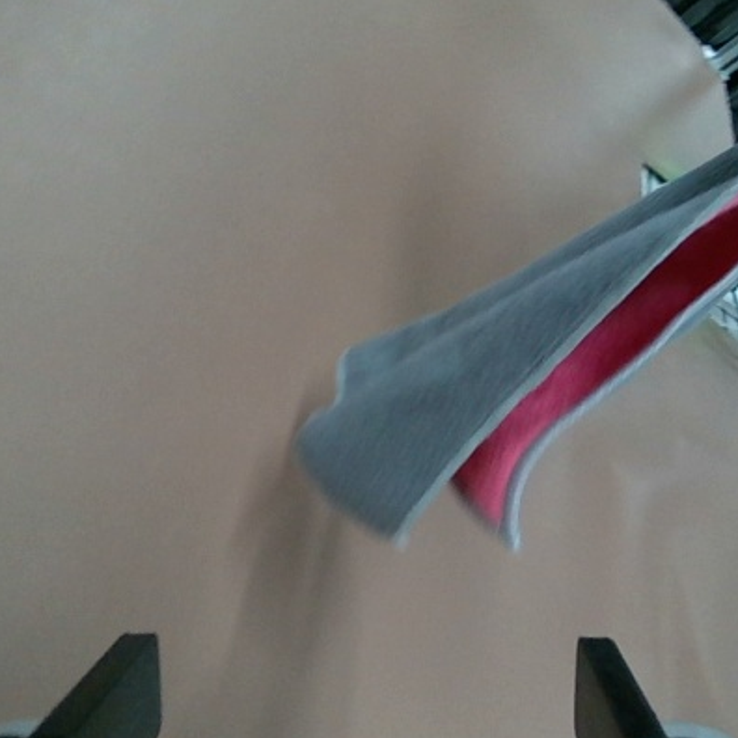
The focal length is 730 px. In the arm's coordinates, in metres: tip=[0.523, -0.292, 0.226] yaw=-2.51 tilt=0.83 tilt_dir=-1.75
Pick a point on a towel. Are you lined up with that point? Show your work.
Towel: pixel (617, 334)
Where the gripper would land, going straight down: (85, 689)
Offset right in the picture ≈ 0.101 m
Offset up in the picture ≈ 0.112 m
Picture right, in the arm's axes = (cos(yaw), sin(yaw)) = (cos(-2.51), sin(-2.51)) = (-0.807, -0.590)
Picture up, in the arm's axes = (-sin(yaw), cos(yaw)) = (0.590, -0.807)
Move = offset right × picture right + offset up × picture up = 0.101 × (-0.807, -0.590) + 0.112 × (0.590, -0.807) = (-0.015, -0.150) m
Goal = tip + move = (0.523, -0.292) + (-0.015, -0.150) = (0.508, -0.442) m
Length of the move = √((-0.015)² + (-0.150)²) = 0.151 m
Lined up (within 0.02 m)? 0.151 ≥ 0.02, so no
